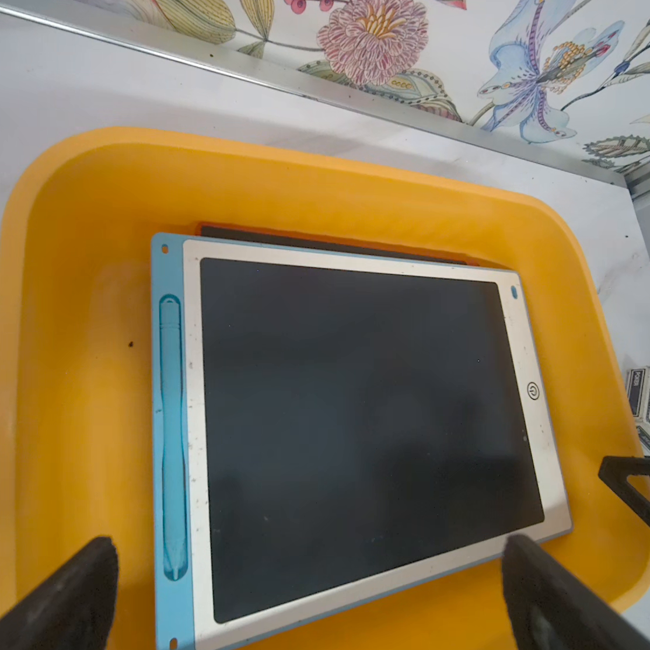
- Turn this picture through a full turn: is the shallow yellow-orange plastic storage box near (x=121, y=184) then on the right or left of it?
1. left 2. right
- 1. left
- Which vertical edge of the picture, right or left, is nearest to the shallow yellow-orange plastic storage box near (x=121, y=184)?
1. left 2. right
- 1. left
